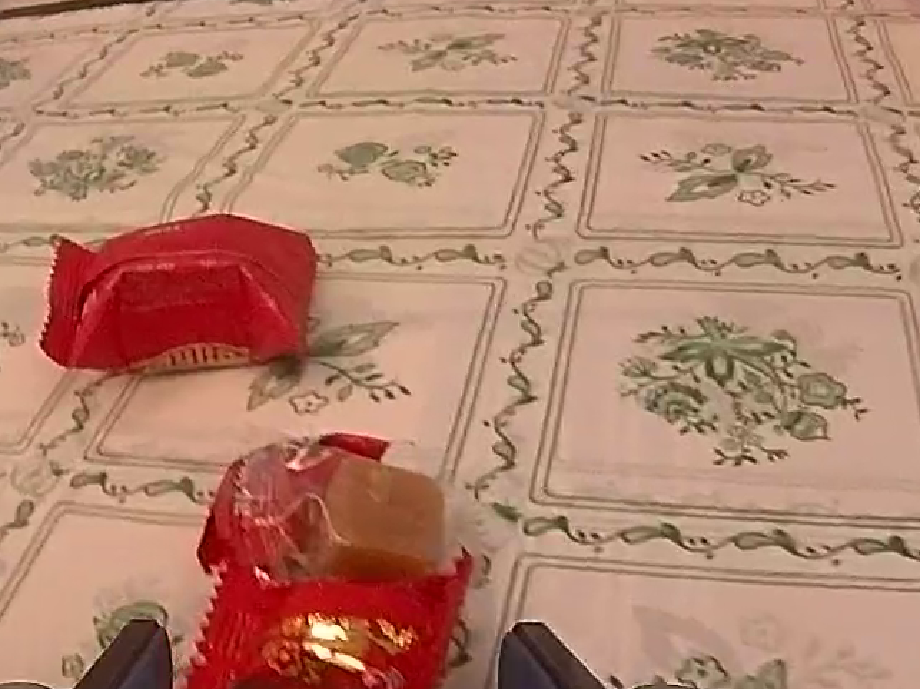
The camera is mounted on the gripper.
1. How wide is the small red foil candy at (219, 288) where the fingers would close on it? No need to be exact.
Roughly 3 centimeters.
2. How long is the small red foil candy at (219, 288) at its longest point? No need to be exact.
It's 6 centimeters long.
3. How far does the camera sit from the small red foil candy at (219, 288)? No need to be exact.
Close to 25 centimeters.
